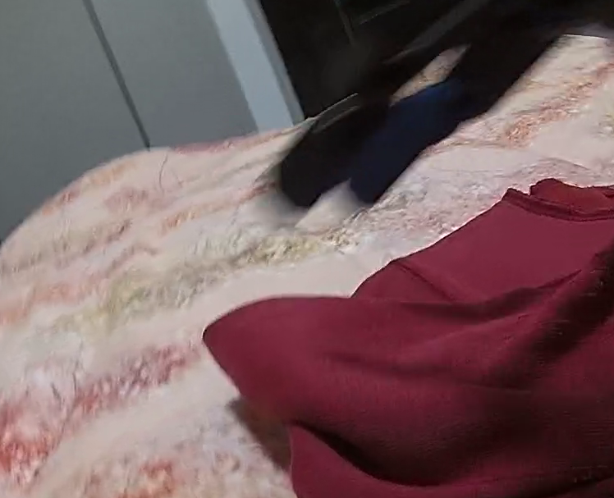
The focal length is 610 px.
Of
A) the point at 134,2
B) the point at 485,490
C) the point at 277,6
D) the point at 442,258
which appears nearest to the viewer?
the point at 485,490

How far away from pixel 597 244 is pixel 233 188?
2.337ft

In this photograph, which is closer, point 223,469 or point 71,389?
point 223,469

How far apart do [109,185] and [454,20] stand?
136.2 centimetres

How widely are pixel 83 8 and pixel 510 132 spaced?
2.47 metres

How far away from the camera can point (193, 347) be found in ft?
1.11

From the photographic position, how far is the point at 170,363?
0.33 metres

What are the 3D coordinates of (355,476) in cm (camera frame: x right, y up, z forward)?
(1.4, -6.2, 15.9)

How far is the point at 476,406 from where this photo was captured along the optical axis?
152mm

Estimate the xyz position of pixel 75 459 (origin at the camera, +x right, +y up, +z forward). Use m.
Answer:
(-0.107, -0.092, 0.253)

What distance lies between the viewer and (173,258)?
1.947ft

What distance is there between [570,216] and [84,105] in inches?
104.46

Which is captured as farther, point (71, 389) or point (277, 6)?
point (277, 6)

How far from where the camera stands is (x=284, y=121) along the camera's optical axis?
285.0 cm

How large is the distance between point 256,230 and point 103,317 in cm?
16.4

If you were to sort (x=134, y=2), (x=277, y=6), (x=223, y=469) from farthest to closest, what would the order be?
(x=277, y=6)
(x=134, y=2)
(x=223, y=469)

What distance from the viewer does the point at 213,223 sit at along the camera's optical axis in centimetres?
69.4

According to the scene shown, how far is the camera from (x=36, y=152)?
102.88 inches

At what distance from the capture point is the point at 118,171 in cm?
148.6

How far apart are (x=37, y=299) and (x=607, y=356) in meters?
0.67

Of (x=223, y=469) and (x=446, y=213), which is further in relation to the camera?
(x=446, y=213)

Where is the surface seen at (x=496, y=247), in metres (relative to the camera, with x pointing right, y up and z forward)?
(0.102, 0.004, 0.321)

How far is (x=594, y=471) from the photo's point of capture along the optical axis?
131 millimetres
